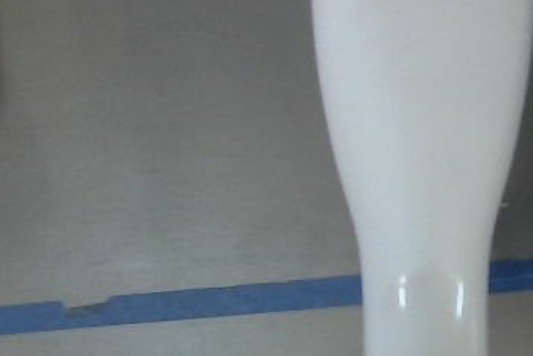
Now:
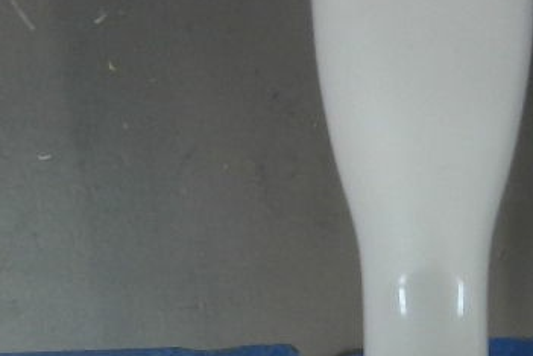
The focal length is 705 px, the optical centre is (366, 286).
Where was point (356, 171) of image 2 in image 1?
moved
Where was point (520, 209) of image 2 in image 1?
out of view
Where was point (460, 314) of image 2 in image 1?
moved
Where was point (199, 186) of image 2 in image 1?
out of view
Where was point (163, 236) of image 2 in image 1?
out of view
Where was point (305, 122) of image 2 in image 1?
out of view
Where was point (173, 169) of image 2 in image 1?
out of view
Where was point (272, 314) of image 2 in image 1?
out of view
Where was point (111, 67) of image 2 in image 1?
out of view
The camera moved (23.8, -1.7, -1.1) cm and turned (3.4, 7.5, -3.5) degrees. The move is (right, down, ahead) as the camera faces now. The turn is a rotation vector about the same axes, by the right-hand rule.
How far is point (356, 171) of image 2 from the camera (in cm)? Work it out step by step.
In image 1: it moved, so can't triangulate
Depth: about 12.5 cm
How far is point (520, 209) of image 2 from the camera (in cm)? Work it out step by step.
In image 1: out of view, so can't triangulate
Depth: about 21.7 cm
